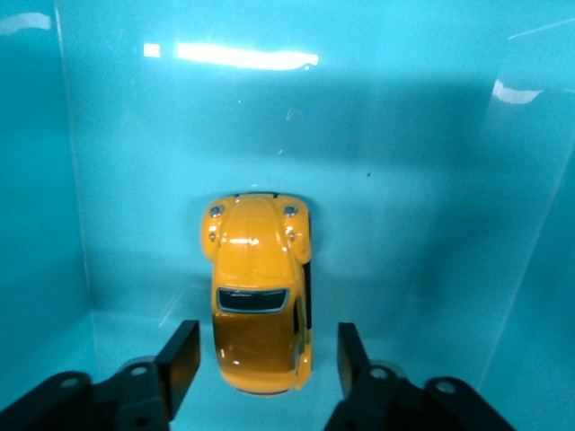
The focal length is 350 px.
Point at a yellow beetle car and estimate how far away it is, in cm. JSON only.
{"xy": [256, 297], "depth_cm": 14.2}
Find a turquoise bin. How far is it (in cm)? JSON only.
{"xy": [422, 180], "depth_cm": 15.7}
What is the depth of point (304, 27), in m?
0.139
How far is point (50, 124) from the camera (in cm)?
14.6
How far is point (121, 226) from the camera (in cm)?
17.4
